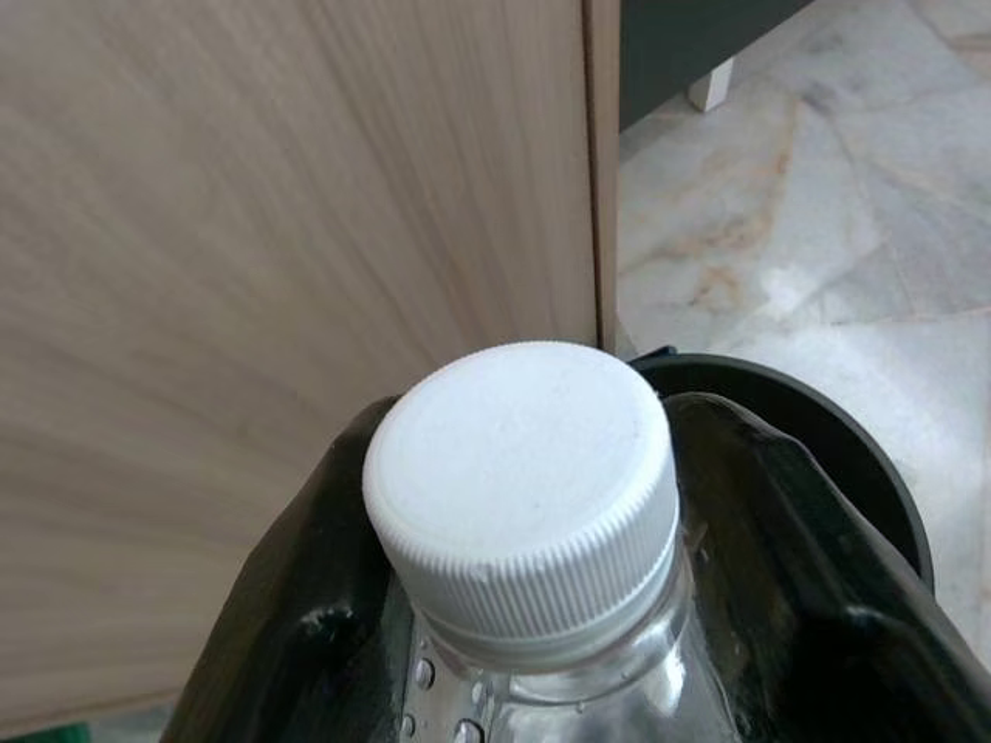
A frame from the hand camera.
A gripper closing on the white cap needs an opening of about 30 millimetres.
